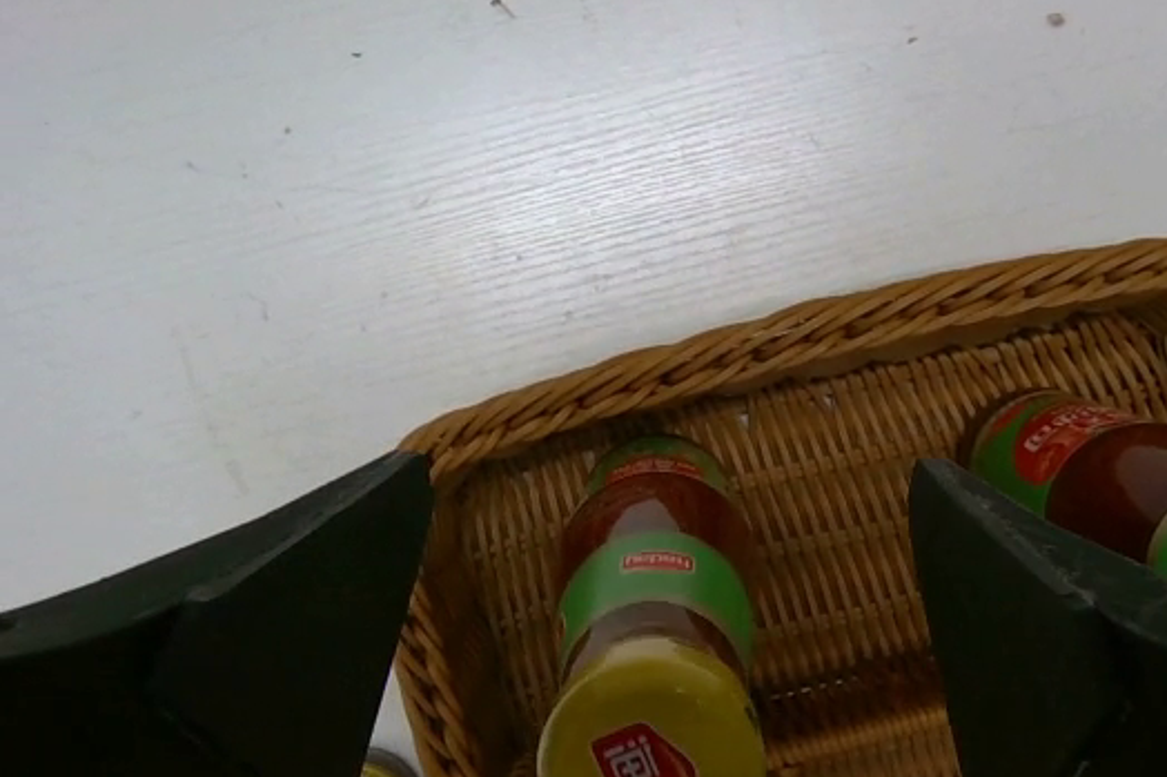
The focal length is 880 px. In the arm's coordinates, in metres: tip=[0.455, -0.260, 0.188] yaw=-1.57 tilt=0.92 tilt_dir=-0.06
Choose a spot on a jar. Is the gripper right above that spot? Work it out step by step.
Jar: pixel (651, 764)
Spot straight below the gripper: (650, 444)
Offset right in the image ~ -0.003 m
Offset up in the image ~ -0.038 m
Image right, in the arm's axes = (cos(yaw), sin(yaw)) = (cos(-1.57), sin(-1.57)) = (0.001, -1.000)
Image up, in the arm's axes = (-sin(yaw), cos(yaw)) = (1.000, 0.001)
Move = offset right * image right + offset up * image up = -0.003 * (0.001, -1.000) + (-0.038) * (1.000, 0.001) = (-0.038, 0.003) m
Goal = tip + move = (0.455, -0.260) + (-0.038, 0.003) = (0.417, -0.257) m
Distance to move = sqrt((-0.038)**2 + 0.003**2) = 0.038 m
Lined up (within 0.02 m)? 0.038 >= 0.02, so no
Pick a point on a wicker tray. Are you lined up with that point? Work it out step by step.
Wicker tray: pixel (818, 397)
Spot straight below the gripper: (650, 444)
Offset right in the image ~ 0.061 m
Offset up in the image ~ 0.016 m
Image right, in the arm's axes = (cos(yaw), sin(yaw)) = (cos(-1.57), sin(-1.57)) = (0.001, -1.000)
Image up, in the arm's axes = (-sin(yaw), cos(yaw)) = (1.000, 0.001)
Move = offset right * image right + offset up * image up = 0.061 * (0.001, -1.000) + 0.016 * (1.000, 0.001) = (0.016, -0.061) m
Goal = tip + move = (0.455, -0.260) + (0.016, -0.061) = (0.471, -0.321) m
Distance to move = sqrt(0.016**2 + (-0.061)**2) = 0.063 m
Lined up (within 0.02 m)? 0.063 >= 0.02, so no
